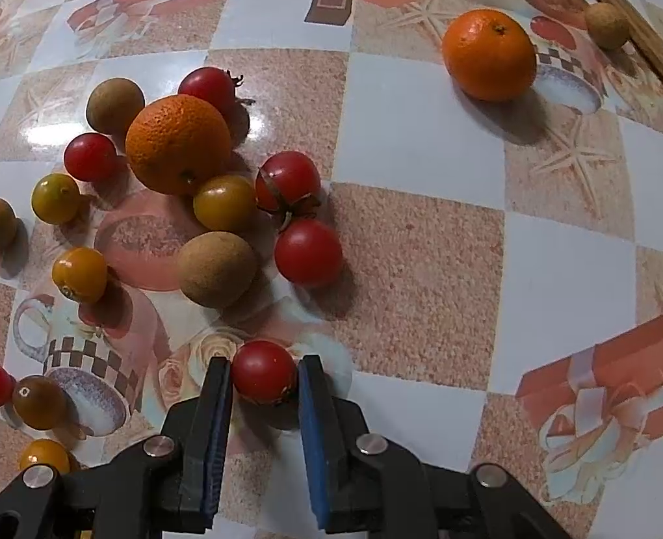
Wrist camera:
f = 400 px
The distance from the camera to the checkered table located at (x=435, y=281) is 0.133 m.
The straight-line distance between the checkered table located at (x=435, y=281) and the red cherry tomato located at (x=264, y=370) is 0.063 m.
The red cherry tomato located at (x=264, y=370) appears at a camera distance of 0.113 m.
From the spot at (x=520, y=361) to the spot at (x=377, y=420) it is 0.054 m.
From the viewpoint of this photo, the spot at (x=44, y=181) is 0.129 m away.
